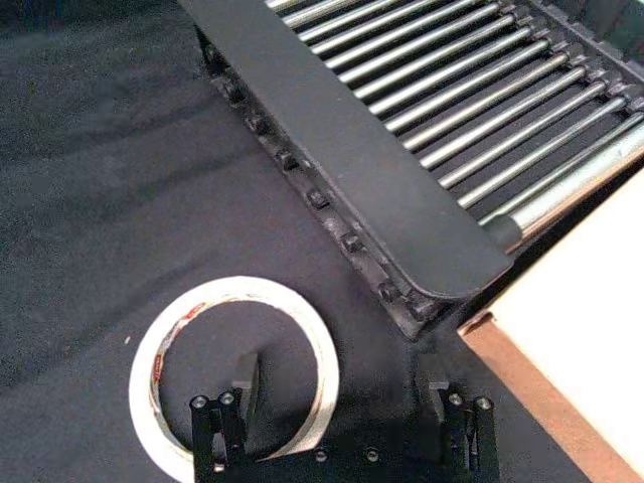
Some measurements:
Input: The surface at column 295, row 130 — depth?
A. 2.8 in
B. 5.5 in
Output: B
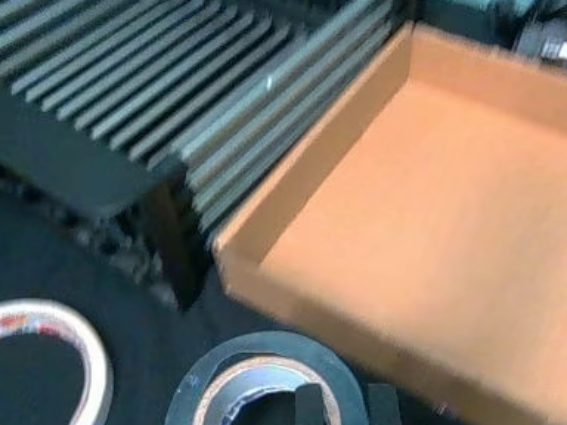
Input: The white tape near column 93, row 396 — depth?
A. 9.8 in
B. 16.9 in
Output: A
